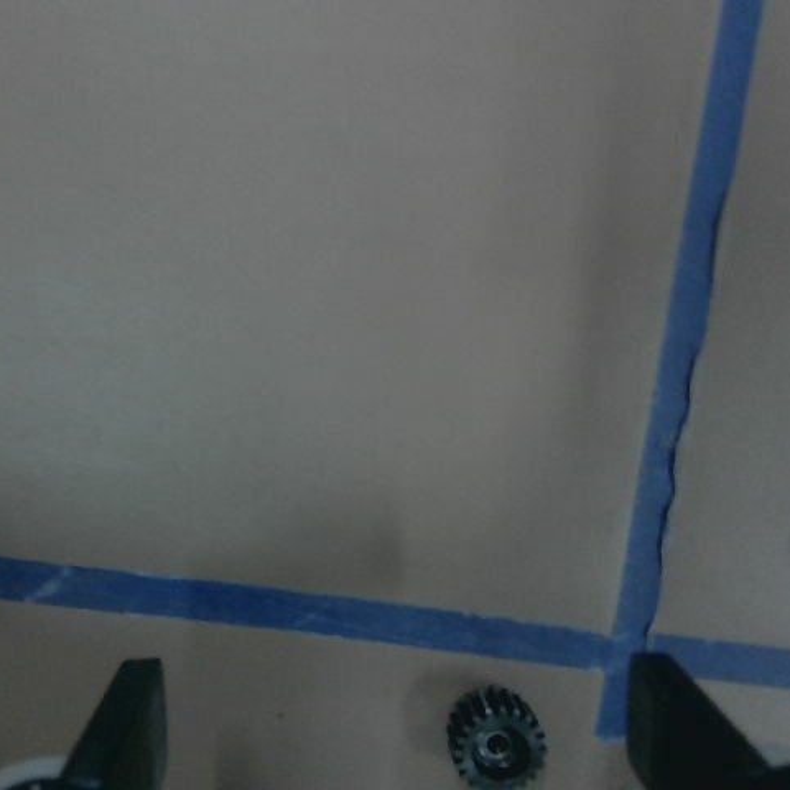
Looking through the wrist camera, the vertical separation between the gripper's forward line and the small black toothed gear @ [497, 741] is 2 cm down.
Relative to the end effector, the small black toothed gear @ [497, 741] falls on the right.
